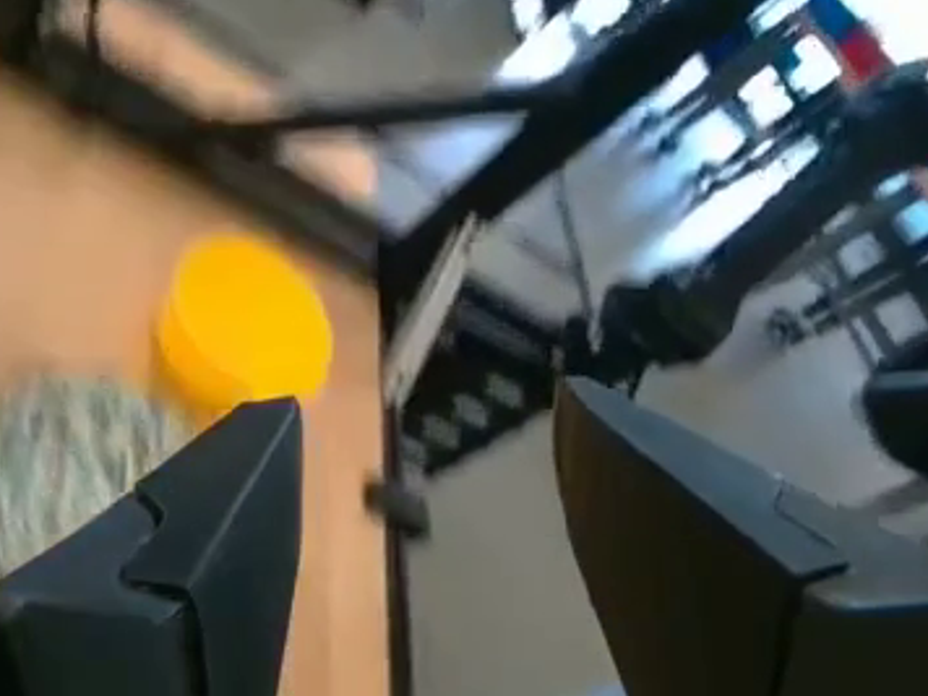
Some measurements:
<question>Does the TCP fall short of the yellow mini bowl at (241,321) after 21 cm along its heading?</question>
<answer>yep</answer>
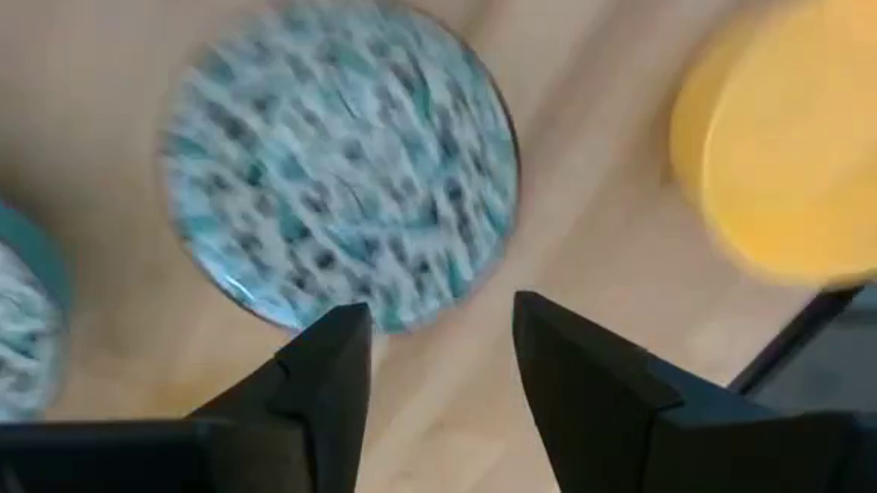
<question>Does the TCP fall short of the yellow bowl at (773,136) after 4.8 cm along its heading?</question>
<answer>yep</answer>
